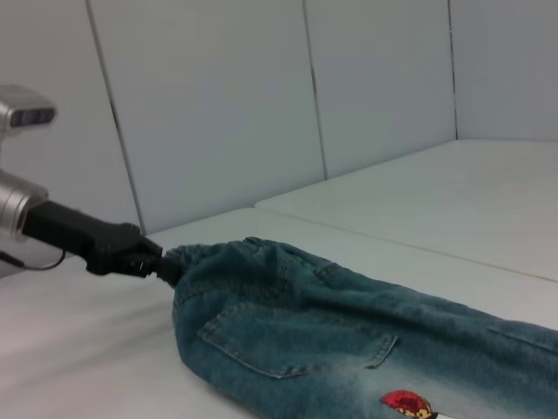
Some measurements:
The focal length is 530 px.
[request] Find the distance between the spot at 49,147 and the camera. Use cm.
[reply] That's 77.7 cm.
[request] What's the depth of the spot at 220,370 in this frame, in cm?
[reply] It's 42.1 cm away.
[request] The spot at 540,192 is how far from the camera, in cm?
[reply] 75.2 cm or so.
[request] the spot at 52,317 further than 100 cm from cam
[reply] no
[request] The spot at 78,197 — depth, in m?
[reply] Depth: 0.811 m.
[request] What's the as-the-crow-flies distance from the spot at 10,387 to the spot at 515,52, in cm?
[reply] Estimated: 100.8 cm.
